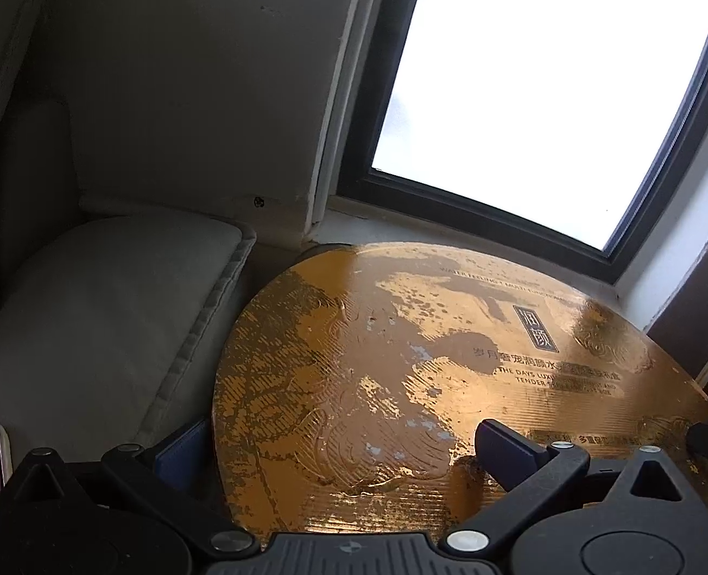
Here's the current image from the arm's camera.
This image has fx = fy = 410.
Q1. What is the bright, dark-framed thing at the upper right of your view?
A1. A window

Q2. Can you tell how far the pale sofa cushion at column 92, row 325 is from the camera?
A2. 256mm.

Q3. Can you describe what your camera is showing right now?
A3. A shiny gold rounded object with Chinese and English lettering sits below a bright dark-framed window, beside a grey cushioned seat, with my black gripper in the foreground.

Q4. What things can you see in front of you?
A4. I can see a gold rounded object with printed lettering, a grey cushion, a window, a wall and my gripper's fingers.

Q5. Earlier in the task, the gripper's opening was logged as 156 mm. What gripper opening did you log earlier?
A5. The gripper opening I logged earlier was 156 mm.

Q6. which one closer to camera, the spot at column 282, row 248 or the large round gold box at column 401, row 369?
A6. The large round gold box at column 401, row 369.

